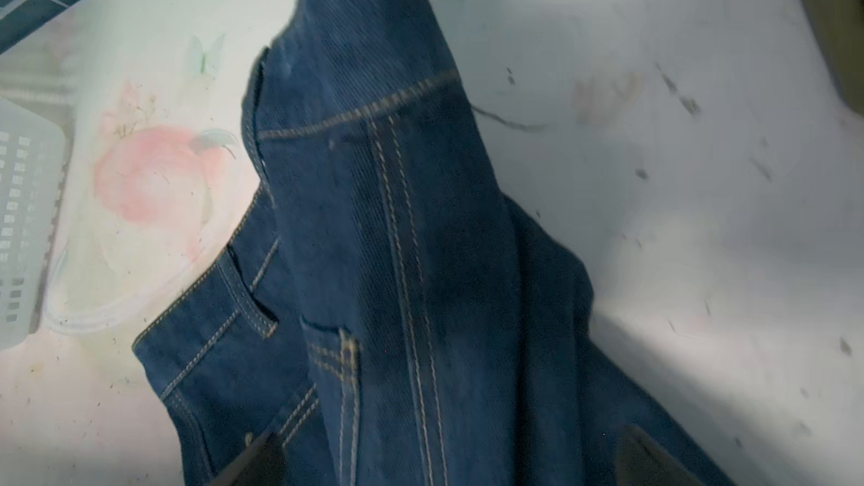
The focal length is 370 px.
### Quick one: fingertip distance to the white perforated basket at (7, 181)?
approx 0.432 m

